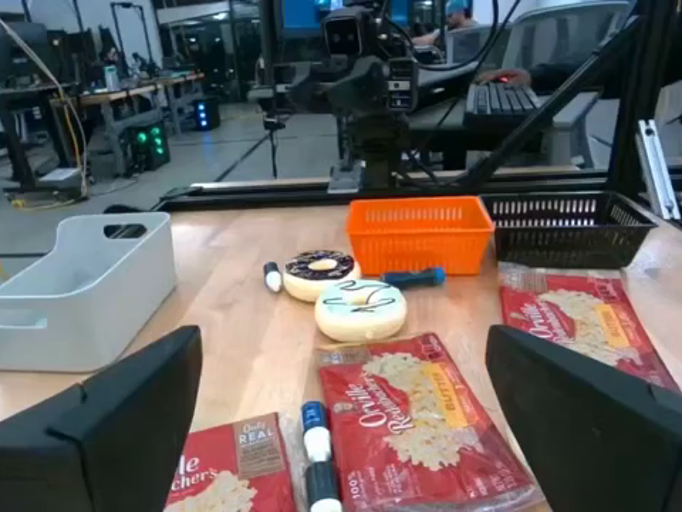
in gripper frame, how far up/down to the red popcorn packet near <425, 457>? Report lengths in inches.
Down by 5.7 inches

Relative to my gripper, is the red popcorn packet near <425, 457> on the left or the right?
Right

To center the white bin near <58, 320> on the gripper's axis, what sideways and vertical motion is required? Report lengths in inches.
Left by 8.3 inches; down by 4.7 inches

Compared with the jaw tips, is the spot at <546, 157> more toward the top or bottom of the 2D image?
Top

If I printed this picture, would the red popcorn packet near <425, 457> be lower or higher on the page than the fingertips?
Lower

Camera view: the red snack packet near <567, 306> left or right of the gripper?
Right

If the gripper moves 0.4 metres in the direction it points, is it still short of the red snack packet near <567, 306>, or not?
No

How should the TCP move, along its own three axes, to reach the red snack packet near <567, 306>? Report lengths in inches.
Right by 8.8 inches; down by 4.7 inches; forward by 10.5 inches

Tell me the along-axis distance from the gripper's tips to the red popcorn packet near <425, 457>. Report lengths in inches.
4.6 inches

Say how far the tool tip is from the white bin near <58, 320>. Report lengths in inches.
13.4 inches

